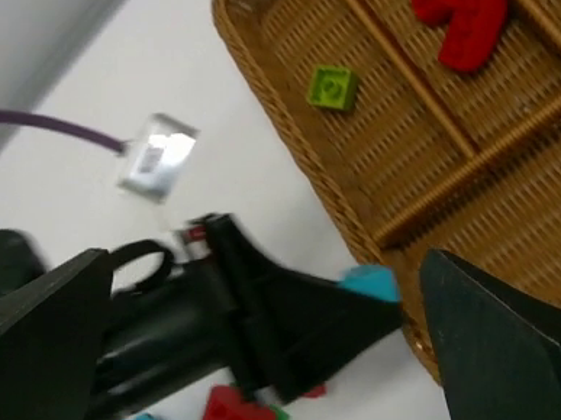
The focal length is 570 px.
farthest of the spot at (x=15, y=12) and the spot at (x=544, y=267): the spot at (x=15, y=12)
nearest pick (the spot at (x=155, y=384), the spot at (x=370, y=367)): the spot at (x=155, y=384)
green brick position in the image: (x=332, y=87)
